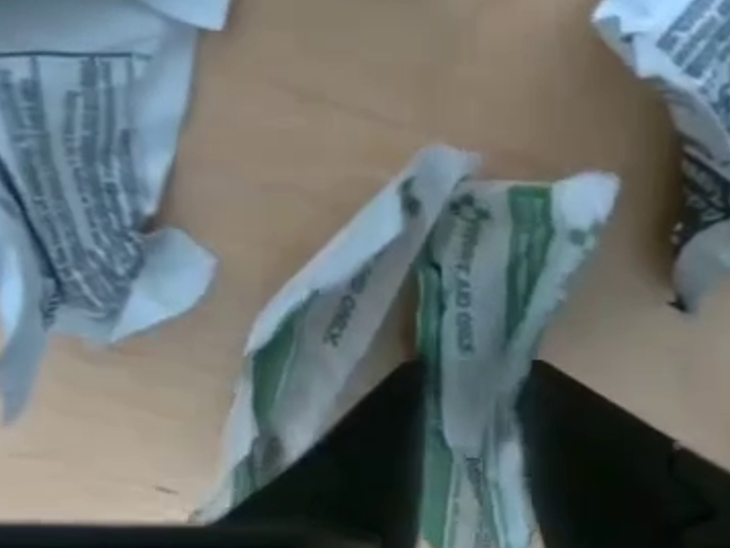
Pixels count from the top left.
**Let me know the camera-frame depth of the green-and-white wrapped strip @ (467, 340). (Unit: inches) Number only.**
3.9

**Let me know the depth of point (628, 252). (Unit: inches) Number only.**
3.6

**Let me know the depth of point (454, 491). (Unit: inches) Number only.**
4.3

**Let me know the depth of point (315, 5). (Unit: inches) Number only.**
3.1

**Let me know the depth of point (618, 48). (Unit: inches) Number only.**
3.1

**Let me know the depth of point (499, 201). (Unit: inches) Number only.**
3.5

